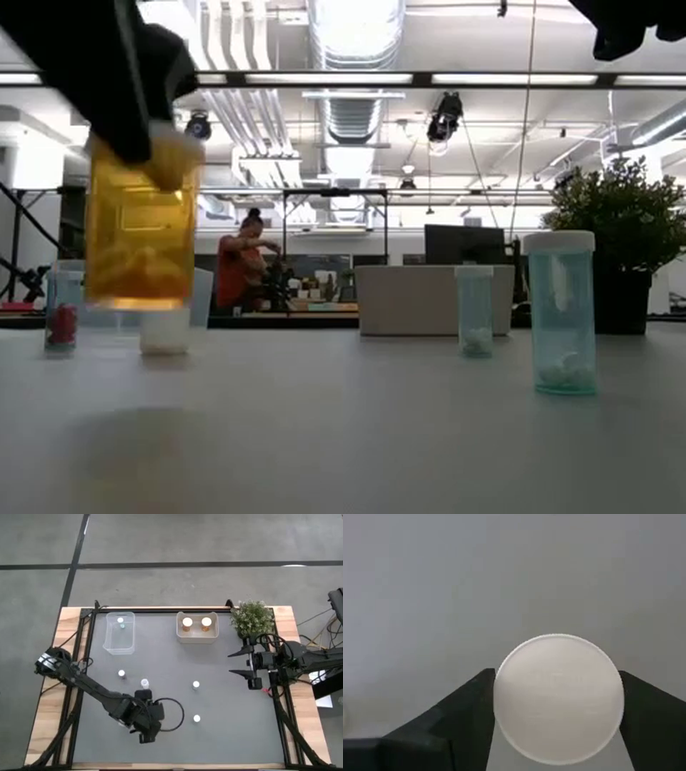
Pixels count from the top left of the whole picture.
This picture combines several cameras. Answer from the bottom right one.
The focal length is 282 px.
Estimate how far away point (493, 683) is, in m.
0.096
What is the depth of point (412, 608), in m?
0.202
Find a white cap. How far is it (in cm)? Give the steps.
Pixel: (559, 697)
Edges: (558, 634), (558, 765)
Span in pixels = 765 - 634 = 131 px
Real span ≈ 4.5 cm
Depth = focal length * real span / span in pixels = 282 * 4.5 / 131 = 9.7 cm
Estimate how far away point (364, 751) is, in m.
0.035
